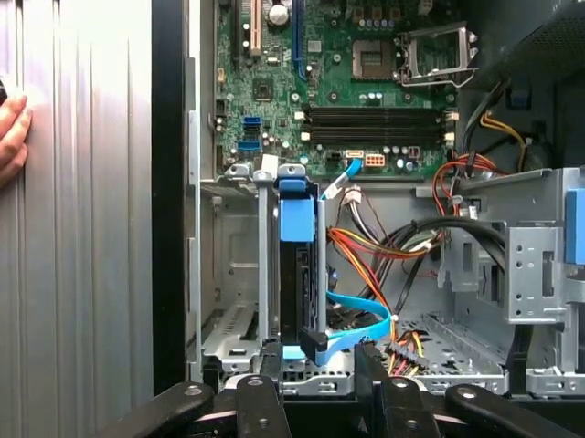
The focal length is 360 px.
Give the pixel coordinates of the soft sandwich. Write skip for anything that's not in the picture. skip
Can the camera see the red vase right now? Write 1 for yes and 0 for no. 0
What's the depth to the surface at (x=394, y=17)? No need to be exact. Don't use digits. thirty-six centimetres
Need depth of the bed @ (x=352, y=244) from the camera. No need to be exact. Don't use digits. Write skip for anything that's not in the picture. skip
How far does the surface at (x=168, y=56) lie from the point of view of this shot? No need to be exact. Don't use digits. twenty-one centimetres
How far from the motherboard @ (x=301, y=64) is the surface at (x=318, y=348)? No need to be exact. Don't use digits. Write skip for anything that's not in the picture. twenty-nine centimetres
